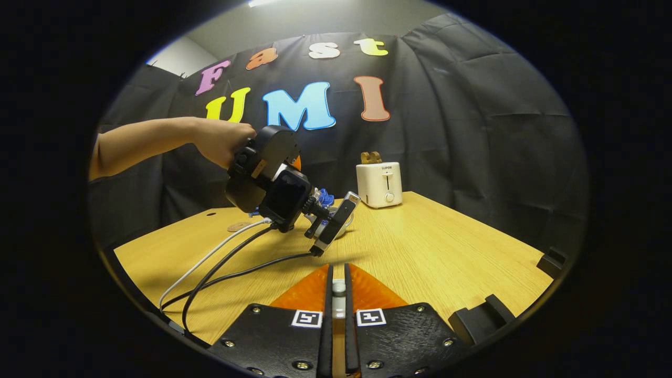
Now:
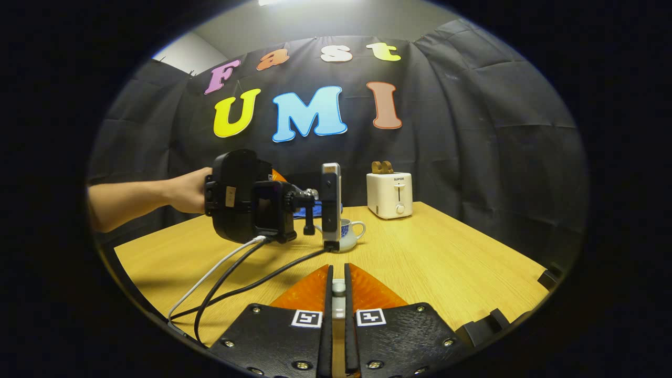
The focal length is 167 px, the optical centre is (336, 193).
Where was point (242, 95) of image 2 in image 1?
[232, 94]
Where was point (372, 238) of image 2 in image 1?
[361, 226]
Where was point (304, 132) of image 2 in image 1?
[294, 127]
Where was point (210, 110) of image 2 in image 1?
[202, 110]
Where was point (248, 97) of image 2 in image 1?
[238, 96]
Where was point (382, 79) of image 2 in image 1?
[370, 73]
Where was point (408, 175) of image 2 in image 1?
[396, 164]
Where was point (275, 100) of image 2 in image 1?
[264, 97]
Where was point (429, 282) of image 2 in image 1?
[417, 266]
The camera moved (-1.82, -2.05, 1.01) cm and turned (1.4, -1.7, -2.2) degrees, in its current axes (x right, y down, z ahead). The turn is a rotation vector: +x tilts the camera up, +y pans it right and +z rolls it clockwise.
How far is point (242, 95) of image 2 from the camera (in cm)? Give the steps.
Match in image 1: (232, 94)
Lens distortion: too large to triangulate
Estimated depth ≈ 67.7 cm
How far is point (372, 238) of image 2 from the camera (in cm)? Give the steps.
Match in image 1: (361, 226)
Lens distortion: too large to triangulate
Estimated depth ≈ 40.8 cm
